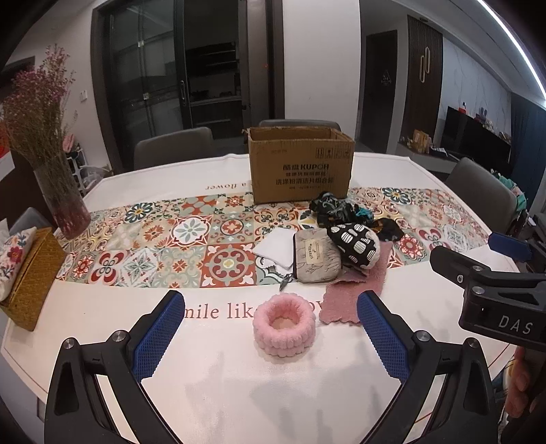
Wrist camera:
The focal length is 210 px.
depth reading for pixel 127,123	53.3 in
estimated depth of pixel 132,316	10.7 in
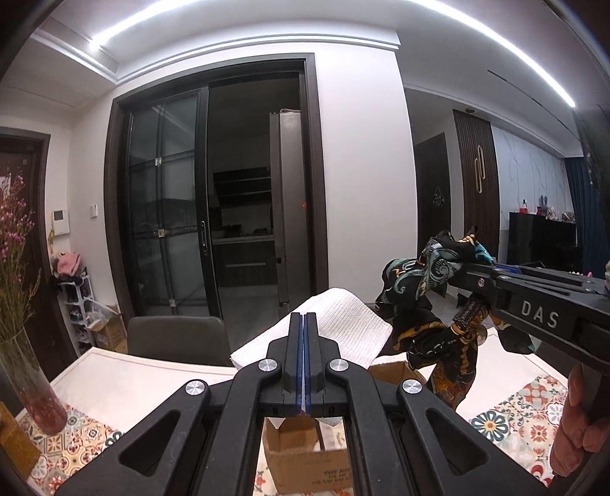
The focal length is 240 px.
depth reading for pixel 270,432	9.6 in
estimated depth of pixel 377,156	50.3 in
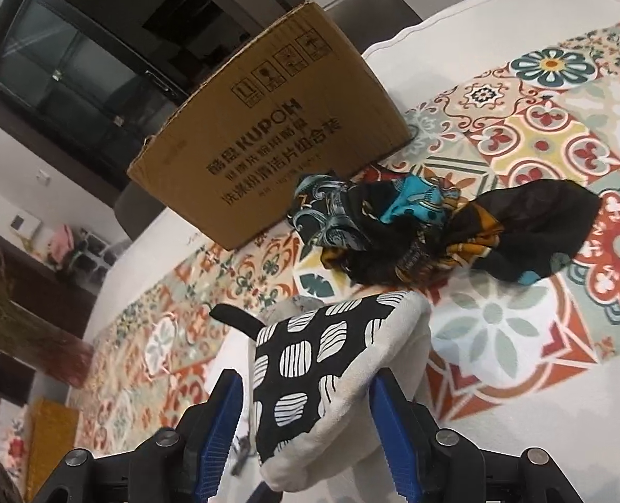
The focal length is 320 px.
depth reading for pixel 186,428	3.1 in
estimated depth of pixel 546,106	7.7 in
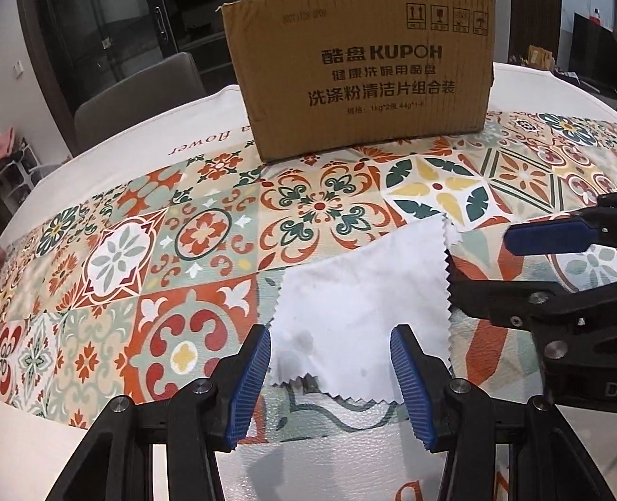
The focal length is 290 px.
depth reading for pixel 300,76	7.9 in
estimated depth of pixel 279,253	7.3 in
